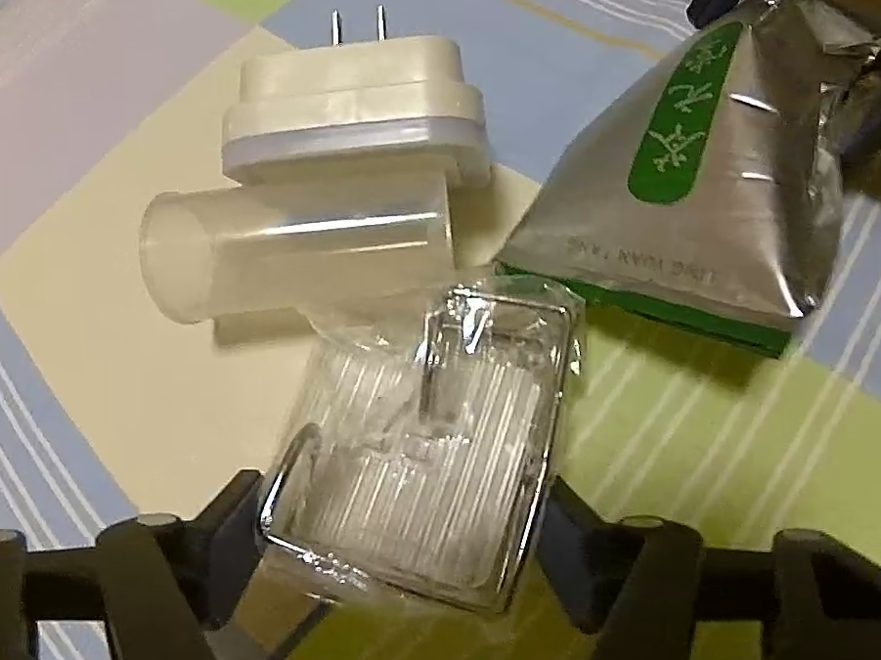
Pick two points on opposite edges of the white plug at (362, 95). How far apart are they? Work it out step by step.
Real size ≈ 5.7 cm
Endpoints: (239, 93), (481, 97)
Apparent size = √((481 - 239)² + (97 - 93)²) = 242 px
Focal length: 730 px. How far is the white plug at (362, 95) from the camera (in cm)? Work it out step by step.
Depth = focal length × real size / apparent size = 730 × 5.7 / 242 = 17.2 cm
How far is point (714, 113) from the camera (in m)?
0.170
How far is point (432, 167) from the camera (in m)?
0.165
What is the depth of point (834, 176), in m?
0.173
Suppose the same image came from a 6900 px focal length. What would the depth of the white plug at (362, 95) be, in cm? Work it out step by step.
Depth = focal length × real size / apparent size = 6900 × 5.7 / 242 = 162.5 cm
